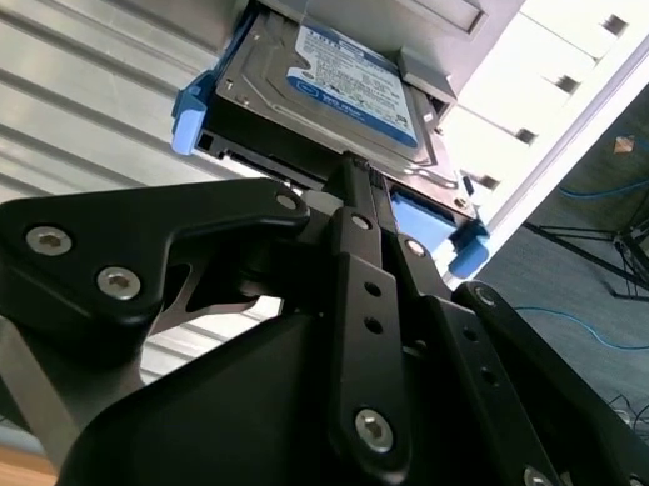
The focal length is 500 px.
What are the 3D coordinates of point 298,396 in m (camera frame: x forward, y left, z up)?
(0.073, 0.004, -0.022)

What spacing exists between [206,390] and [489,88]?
0.956ft

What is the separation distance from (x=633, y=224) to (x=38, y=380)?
150.0 centimetres

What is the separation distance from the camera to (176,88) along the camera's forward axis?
1.016 feet

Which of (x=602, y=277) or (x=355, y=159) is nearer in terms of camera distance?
(x=355, y=159)

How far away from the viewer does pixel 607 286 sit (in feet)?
4.939

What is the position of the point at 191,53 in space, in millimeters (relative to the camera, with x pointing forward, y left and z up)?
(296, 81, 116)

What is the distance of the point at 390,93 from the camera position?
235 mm

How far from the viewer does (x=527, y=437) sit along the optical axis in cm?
7.3

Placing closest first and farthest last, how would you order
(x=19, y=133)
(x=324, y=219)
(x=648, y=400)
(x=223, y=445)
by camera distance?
(x=223, y=445)
(x=324, y=219)
(x=19, y=133)
(x=648, y=400)

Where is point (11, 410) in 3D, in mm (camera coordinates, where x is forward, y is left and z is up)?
(82, 52, -28)

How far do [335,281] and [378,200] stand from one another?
5.6cm

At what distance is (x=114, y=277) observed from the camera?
0.073 meters

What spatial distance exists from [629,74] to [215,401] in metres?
0.333

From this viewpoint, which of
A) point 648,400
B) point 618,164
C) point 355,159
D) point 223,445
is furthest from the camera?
point 648,400

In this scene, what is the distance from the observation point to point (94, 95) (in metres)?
0.313

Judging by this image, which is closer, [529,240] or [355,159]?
[355,159]

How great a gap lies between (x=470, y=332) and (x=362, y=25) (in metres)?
0.232

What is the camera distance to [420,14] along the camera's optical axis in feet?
0.874

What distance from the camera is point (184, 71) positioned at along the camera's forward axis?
303mm

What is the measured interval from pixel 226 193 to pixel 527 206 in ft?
0.993

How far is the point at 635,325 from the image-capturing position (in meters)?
1.601

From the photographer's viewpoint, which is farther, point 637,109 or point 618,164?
point 618,164
